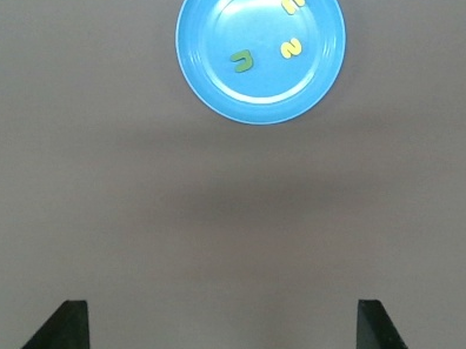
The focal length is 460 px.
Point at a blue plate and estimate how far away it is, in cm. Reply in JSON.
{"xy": [261, 33], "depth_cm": 54.7}
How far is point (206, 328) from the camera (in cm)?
64.1
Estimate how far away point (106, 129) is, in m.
0.58
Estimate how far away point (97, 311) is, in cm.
63.9
